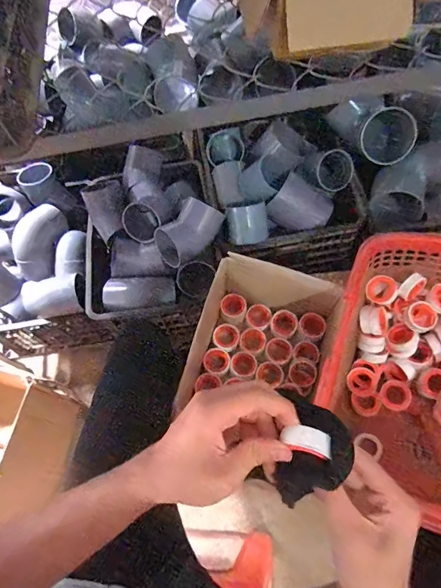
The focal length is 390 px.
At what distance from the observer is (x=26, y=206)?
1.110 m

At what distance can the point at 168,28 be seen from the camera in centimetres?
128.0

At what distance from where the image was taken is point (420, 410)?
0.740 m

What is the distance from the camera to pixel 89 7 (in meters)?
1.090

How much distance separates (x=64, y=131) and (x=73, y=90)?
122 mm

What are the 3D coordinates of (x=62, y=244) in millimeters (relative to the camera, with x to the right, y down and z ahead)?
(-407, -127, 1007)

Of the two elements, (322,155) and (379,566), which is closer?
(379,566)

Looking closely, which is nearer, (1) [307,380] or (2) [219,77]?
(1) [307,380]

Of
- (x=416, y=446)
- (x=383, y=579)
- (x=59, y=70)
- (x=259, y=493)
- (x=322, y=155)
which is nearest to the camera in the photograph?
(x=383, y=579)

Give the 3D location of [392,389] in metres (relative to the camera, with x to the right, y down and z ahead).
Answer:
(0.336, 0.186, 0.761)

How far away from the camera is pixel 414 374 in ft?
2.428

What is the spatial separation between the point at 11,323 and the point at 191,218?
541 mm

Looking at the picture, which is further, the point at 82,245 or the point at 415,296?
the point at 82,245

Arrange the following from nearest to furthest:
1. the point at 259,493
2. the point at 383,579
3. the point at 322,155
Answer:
1. the point at 383,579
2. the point at 322,155
3. the point at 259,493

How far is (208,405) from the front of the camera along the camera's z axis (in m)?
0.331

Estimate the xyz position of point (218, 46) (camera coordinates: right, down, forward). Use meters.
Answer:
(-0.006, -0.694, 1.094)

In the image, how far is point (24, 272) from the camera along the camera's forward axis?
1.036 metres

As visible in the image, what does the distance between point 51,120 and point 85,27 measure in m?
0.288

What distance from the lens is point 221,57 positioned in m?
1.109

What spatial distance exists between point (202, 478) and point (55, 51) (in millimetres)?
1296

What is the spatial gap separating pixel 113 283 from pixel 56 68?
682 mm

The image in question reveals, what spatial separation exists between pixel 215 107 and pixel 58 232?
596mm

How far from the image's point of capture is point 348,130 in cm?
92.4
